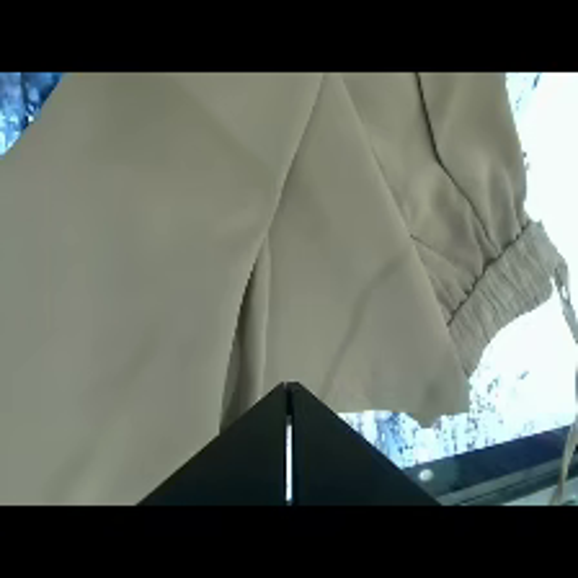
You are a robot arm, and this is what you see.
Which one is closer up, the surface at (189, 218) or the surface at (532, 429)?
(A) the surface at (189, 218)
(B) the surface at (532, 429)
A
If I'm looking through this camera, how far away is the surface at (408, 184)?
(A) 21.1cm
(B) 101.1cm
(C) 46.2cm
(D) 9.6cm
C
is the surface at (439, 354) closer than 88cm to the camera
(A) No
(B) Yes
B
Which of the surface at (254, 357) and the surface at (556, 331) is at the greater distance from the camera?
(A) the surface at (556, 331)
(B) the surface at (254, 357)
A
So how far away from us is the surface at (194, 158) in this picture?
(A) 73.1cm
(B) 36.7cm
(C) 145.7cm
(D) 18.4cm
B
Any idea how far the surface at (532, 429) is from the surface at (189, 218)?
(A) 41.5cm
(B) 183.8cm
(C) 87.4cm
A
